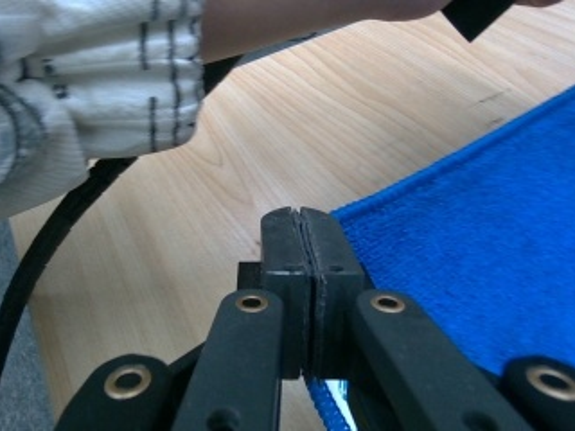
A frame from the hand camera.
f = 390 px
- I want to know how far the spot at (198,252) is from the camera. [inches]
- 8.2 in
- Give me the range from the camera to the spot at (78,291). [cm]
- 19.4 cm
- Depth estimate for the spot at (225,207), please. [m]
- 0.228 m
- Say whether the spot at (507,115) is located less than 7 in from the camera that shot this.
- nope
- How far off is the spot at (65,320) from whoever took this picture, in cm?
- 18.4 cm
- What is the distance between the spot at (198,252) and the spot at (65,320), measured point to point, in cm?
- 7.3 cm
